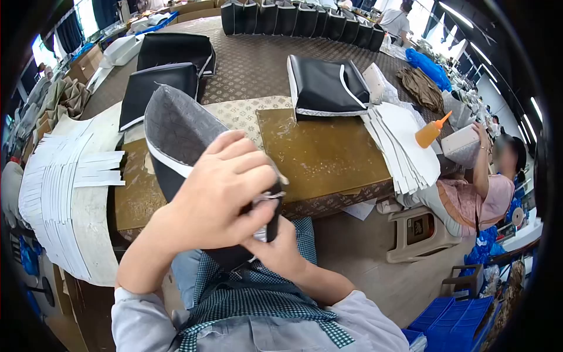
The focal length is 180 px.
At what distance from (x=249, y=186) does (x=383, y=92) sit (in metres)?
0.78

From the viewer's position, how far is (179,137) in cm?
37.5

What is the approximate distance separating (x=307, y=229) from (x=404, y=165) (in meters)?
0.41

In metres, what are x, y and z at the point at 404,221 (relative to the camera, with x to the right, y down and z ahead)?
(0.981, 0.343, 1.066)

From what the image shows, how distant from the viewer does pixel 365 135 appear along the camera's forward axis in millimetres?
586

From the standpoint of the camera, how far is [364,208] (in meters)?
1.11

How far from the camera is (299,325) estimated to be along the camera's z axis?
19.5 cm

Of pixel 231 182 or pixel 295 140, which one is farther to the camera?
pixel 295 140

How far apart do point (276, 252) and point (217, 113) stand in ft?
1.60

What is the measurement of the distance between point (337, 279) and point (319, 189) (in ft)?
0.78

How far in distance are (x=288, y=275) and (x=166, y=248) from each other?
18.0cm

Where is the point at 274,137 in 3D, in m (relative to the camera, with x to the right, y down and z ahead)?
(-0.001, -0.112, 0.518)

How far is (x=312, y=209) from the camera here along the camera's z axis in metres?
0.48

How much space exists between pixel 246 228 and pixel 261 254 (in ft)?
0.33

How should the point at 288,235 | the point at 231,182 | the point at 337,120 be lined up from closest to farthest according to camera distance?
the point at 231,182 → the point at 288,235 → the point at 337,120

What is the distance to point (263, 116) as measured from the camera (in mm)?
549

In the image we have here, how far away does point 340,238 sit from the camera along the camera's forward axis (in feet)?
3.82

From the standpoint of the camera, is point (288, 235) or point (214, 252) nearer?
point (288, 235)

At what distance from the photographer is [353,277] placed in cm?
111.0

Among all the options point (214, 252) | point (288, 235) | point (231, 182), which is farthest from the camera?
point (214, 252)

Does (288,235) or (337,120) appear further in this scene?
(337,120)

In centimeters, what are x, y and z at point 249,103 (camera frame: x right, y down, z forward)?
(-9.0, -25.0, 58.4)

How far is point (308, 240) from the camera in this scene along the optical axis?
22.37 inches
